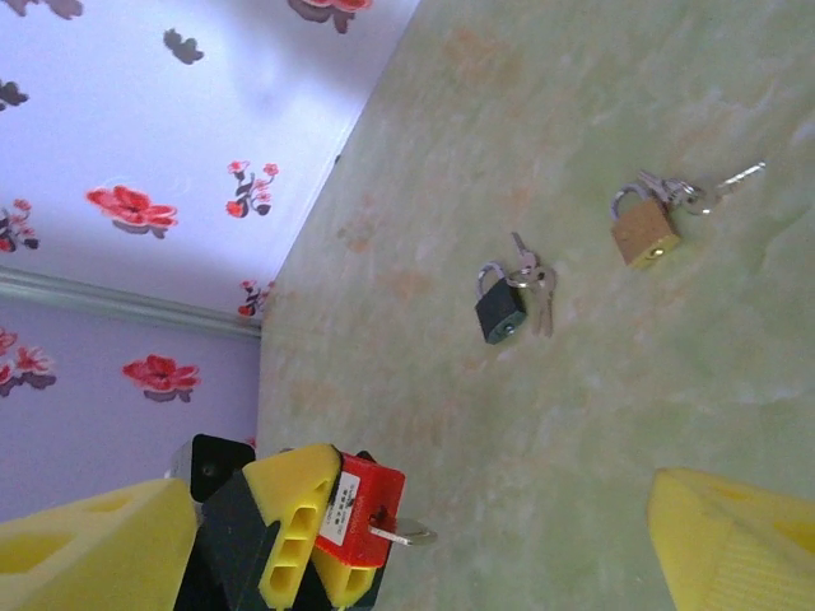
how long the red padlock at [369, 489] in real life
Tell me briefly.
Best guess, 1.6 inches.
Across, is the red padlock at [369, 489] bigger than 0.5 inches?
Yep.
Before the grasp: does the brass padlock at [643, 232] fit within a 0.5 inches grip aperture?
Nope.
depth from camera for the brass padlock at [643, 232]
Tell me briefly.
8.8 inches.
